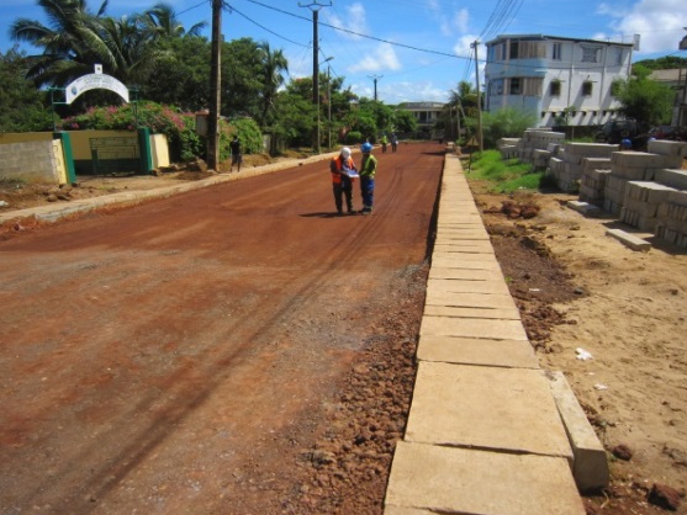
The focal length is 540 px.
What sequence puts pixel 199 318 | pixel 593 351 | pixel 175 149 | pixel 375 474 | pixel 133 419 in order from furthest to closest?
pixel 175 149 > pixel 199 318 > pixel 593 351 > pixel 133 419 > pixel 375 474

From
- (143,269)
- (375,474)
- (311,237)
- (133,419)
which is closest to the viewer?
(375,474)

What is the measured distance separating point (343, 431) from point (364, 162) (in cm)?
892

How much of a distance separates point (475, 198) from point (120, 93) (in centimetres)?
1317

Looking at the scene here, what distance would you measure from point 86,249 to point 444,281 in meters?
5.91

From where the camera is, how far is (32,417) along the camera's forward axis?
135 inches

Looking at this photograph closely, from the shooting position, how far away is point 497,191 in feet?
53.8

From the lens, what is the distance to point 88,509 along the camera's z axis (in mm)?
2593

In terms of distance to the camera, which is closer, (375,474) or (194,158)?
(375,474)

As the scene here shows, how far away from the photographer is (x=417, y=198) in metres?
15.2

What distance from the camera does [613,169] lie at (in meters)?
10.9

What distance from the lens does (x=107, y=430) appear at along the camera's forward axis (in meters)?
3.28

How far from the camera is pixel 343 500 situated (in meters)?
2.71

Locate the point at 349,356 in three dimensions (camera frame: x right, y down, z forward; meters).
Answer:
(0.05, 0.82, 4.47)

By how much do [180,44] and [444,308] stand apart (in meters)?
33.3

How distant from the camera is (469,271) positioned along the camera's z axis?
6.55 meters

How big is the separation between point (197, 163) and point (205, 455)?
1974 centimetres

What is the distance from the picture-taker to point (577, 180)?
47.1ft

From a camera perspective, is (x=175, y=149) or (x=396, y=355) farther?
(x=175, y=149)

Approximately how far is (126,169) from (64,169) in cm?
521

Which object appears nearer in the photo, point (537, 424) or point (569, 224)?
point (537, 424)

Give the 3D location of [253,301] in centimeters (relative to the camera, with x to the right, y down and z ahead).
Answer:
(-99, 48, 588)

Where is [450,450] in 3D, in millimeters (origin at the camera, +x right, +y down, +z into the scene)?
(576, 1038, 2926)
